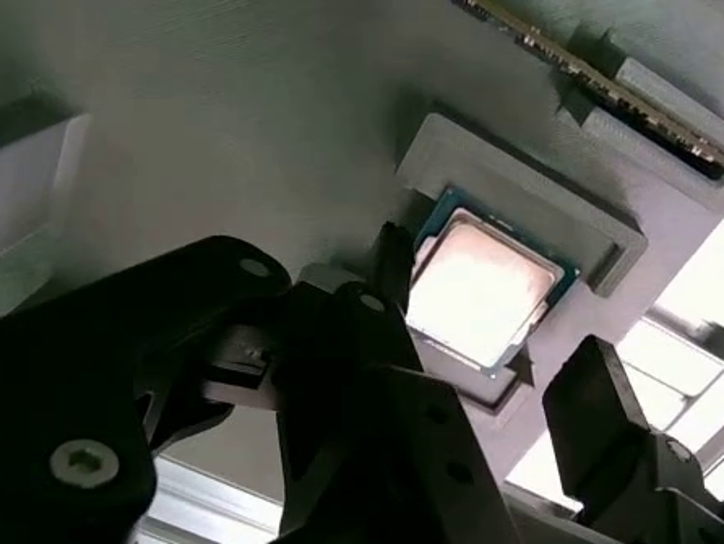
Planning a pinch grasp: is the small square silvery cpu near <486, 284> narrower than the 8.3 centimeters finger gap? yep
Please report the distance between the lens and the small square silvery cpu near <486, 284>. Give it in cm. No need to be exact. 15 centimeters
